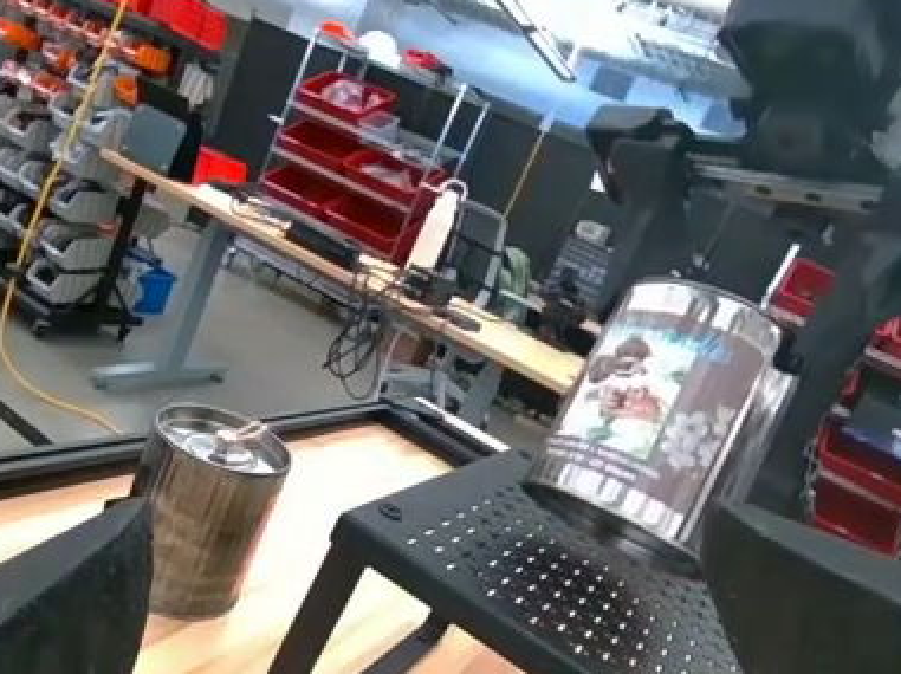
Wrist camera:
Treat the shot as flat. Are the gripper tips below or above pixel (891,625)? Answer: above
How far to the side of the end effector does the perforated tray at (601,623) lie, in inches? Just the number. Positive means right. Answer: +2.7
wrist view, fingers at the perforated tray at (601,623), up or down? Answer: down
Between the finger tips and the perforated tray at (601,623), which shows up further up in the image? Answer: the finger tips
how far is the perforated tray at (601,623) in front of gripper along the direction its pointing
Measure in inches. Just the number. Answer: 4.8
